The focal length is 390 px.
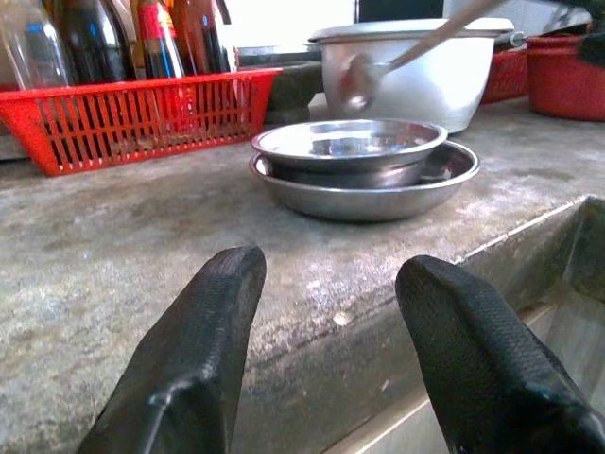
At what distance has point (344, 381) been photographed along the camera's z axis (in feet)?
0.58

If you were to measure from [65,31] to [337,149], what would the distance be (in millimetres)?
306

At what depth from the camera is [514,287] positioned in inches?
9.85

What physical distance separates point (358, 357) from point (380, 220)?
90 mm

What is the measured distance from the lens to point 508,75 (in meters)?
0.67

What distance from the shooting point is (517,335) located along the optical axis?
6.3 centimetres

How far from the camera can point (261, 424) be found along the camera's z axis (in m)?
0.15

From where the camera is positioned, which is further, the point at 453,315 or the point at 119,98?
the point at 119,98

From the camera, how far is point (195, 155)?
0.44m

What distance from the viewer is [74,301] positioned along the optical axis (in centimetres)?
18.1

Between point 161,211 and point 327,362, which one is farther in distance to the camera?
point 161,211

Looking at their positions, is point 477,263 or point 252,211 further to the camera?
point 252,211

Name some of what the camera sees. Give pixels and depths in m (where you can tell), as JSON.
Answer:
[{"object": "shallow steel dish", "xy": [454, 170]}, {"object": "small steel bowl", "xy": [350, 144], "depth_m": 0.328}]

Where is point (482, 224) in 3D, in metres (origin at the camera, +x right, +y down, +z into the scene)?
(0.110, 0.000, 0.235)

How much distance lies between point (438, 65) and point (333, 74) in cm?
12.0

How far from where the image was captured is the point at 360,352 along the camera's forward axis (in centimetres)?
17.5

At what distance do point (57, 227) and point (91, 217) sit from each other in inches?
0.91

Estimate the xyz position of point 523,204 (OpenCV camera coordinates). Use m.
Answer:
(0.150, -0.014, 0.261)
